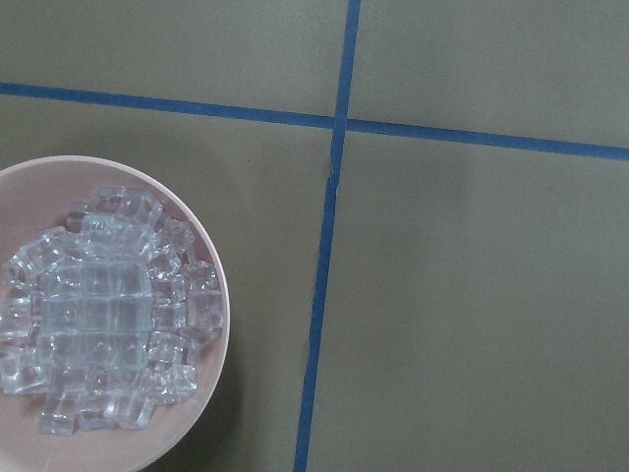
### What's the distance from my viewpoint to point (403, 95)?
14.8 inches.

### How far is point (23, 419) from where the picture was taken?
12.4 inches.

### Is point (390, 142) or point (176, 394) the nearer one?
Point (176, 394).

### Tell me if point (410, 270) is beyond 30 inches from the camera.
No.

